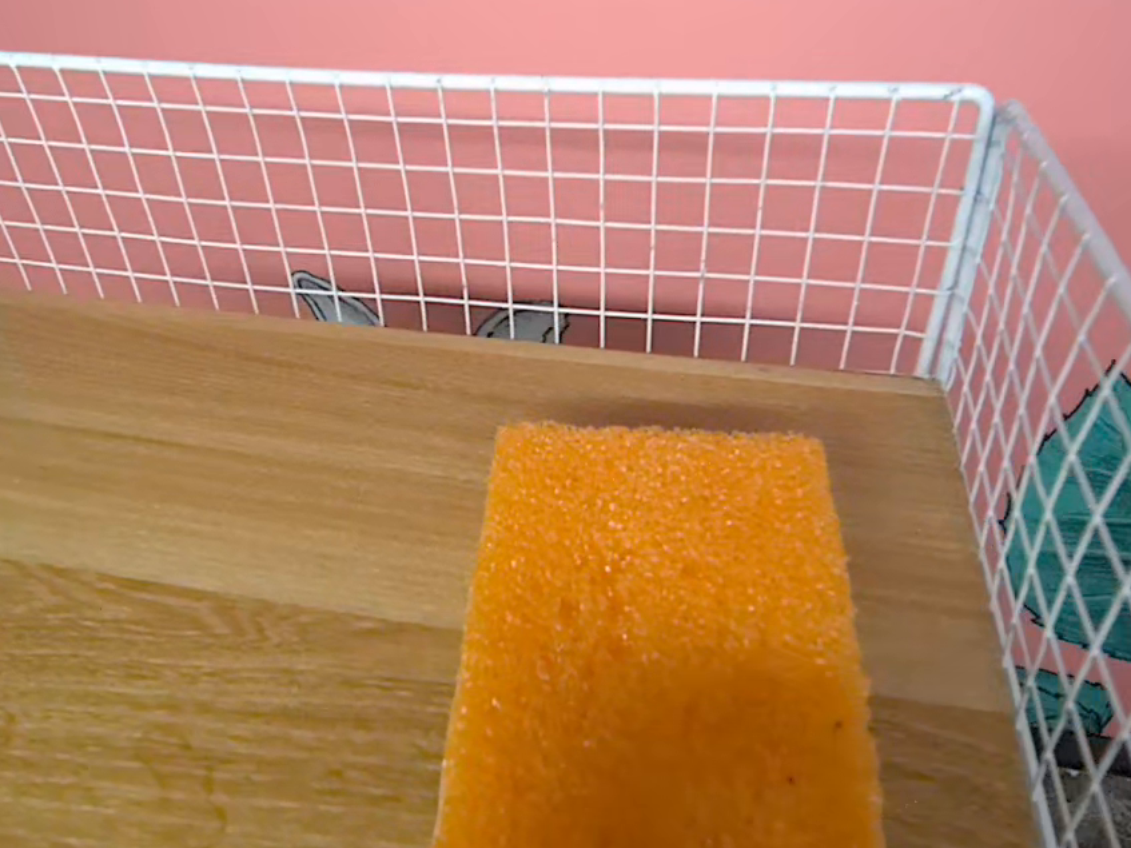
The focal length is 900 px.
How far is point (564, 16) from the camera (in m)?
0.42
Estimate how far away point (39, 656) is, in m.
0.18
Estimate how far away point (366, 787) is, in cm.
15.5
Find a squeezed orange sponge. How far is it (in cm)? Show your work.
Location: (657, 717)
Edges: (441, 792), (879, 794)
Size in the image = sqrt((879 - 441)^2 + (794 - 792)^2) = 438 px
True size ≈ 6.4 cm
Depth = focal length * true size / size in the image = 900 * 6.4 / 438 = 13.2 cm
